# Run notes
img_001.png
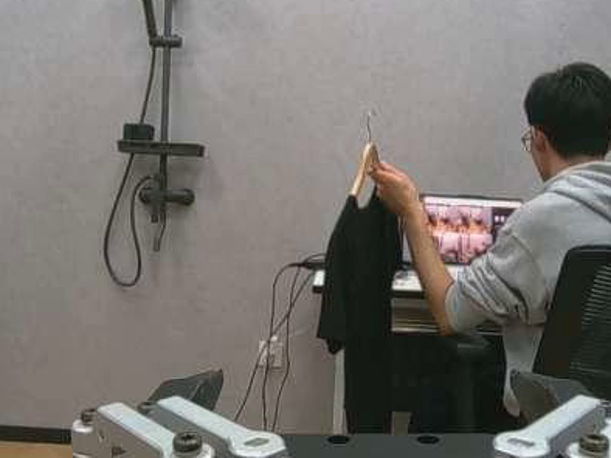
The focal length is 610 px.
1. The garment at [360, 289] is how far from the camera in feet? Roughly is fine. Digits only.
4
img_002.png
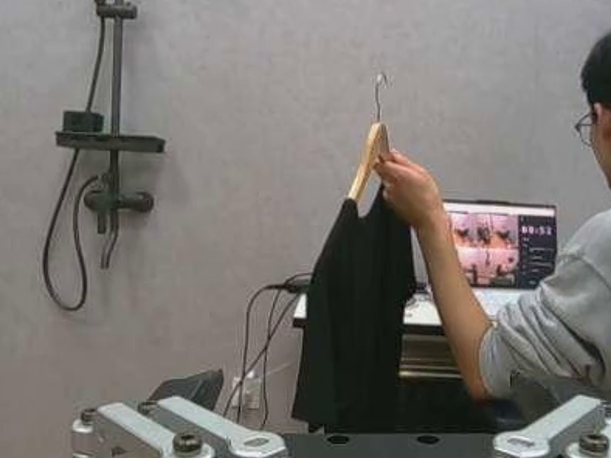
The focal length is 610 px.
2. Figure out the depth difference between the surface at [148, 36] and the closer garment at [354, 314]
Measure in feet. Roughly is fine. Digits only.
3
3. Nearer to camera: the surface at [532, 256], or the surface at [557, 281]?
surface at [557, 281]
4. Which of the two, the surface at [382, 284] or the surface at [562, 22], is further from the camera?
surface at [562, 22]
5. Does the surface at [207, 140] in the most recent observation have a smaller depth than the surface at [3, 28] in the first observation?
yes
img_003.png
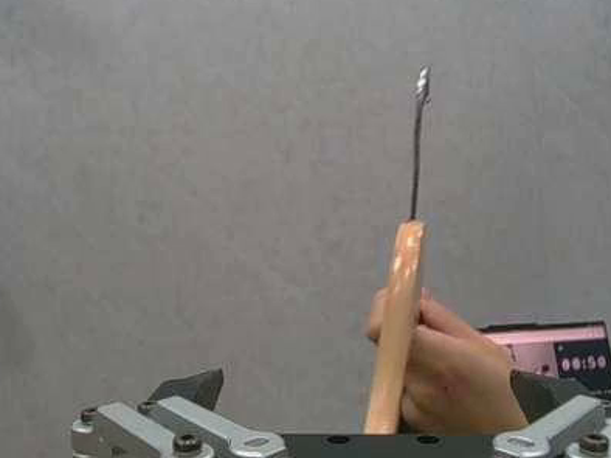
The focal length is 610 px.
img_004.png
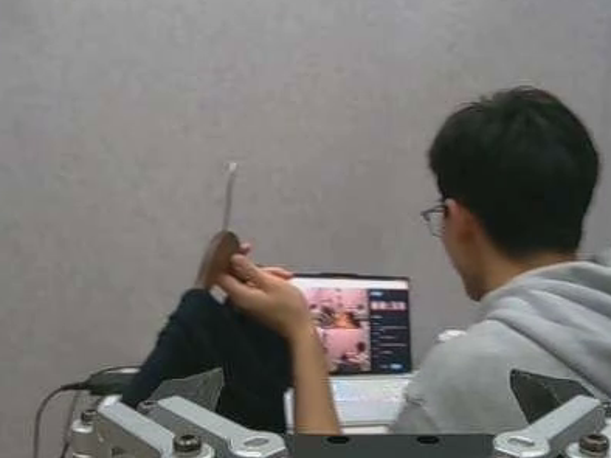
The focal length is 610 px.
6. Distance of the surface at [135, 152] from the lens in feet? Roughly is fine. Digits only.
5
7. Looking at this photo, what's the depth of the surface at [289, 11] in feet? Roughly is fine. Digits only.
5
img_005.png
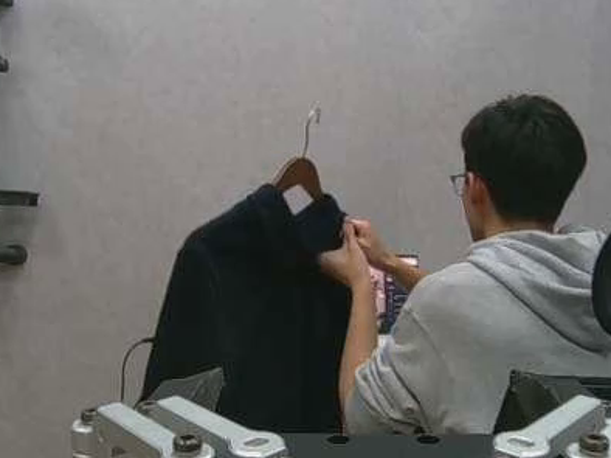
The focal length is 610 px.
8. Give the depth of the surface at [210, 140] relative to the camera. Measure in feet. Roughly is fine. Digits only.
6
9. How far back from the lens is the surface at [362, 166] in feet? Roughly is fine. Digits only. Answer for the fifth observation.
6
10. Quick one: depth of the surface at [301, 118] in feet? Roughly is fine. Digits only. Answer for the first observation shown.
7
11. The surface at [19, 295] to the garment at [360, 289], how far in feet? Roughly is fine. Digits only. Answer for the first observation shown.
5
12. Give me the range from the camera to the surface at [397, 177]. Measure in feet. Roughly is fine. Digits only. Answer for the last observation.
6
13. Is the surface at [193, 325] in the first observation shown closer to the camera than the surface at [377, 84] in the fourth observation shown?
no
